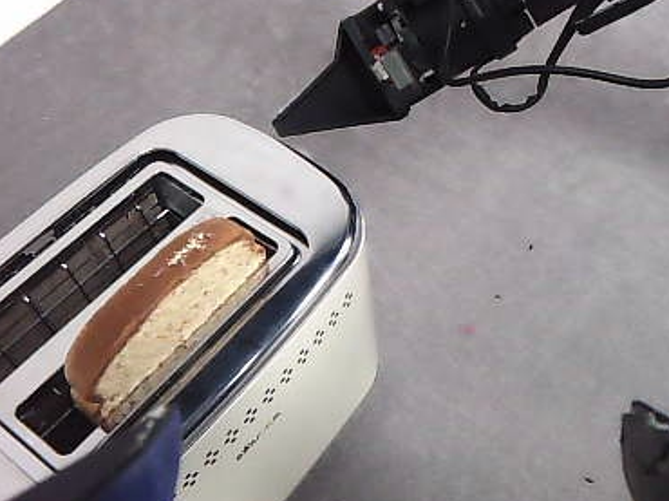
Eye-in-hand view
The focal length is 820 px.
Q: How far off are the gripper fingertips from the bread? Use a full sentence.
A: The bread sits 235 millimetres from the gripper's fingertips.
